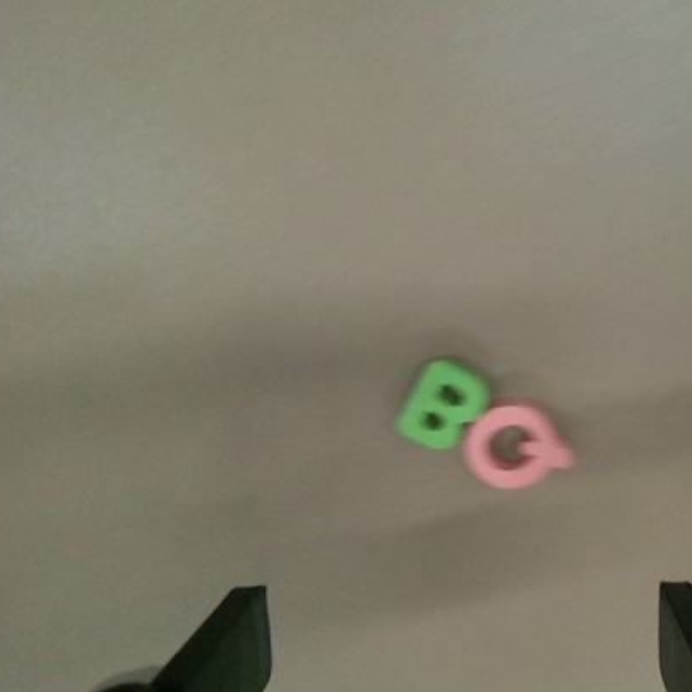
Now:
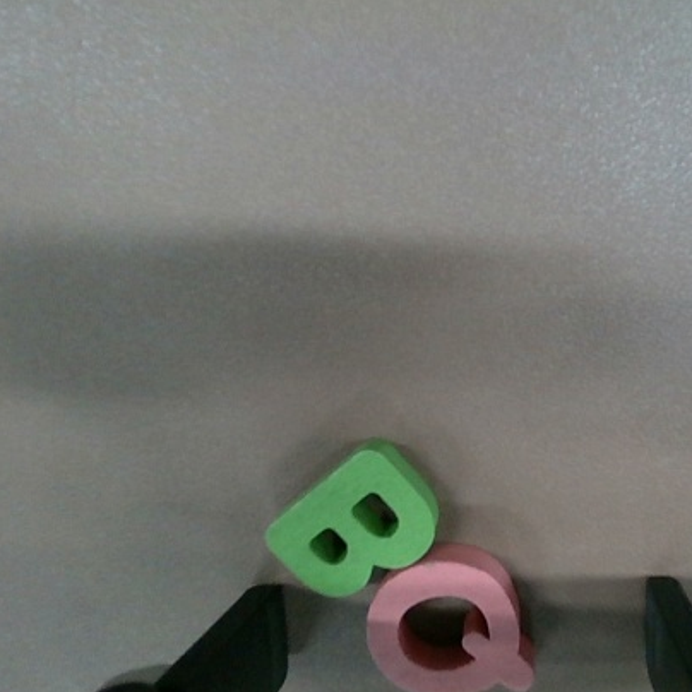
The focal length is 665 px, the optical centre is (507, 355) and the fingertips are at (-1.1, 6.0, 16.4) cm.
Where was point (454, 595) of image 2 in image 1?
[509, 424]
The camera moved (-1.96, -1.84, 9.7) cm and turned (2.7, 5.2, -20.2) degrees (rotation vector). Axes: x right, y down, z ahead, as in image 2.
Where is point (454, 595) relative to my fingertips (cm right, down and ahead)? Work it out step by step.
In image 1: (509, 424)
Lens distortion: small
Without the rotation = (509, 424) rotated by (-2.7, -5.2, 20.2) degrees = (420, 441)
Shift in y = 441 - 595 = -154 px
Pixels from centre = 441 - 355 = 86 px
Depth = (focal length * move down - pixels from centre * move ahead) / shift = (665 * (-1.84) - 86 * 9.7) / (-154) = (-1223.6 - 834.2) / (-154) = -2057.8 / (-154) = 13.4 cm
Right of the camera = (x - centre x) * depth / focal length = (454 - 507) * 13.4 / 665 = -1.1 cm
Down from the camera = (y - centre y) * depth / focal length = (595 - 355) * 13.4 / 665 = 4.8 cm
Offset = (right, down, depth) - fingertips = (-1.1, 4.8, 13.4) - (-1.1, 6.0, 16.4) = (0.0, -1.2, -3.0) cm
If I closed now, would that point be between the fingertips? maybe
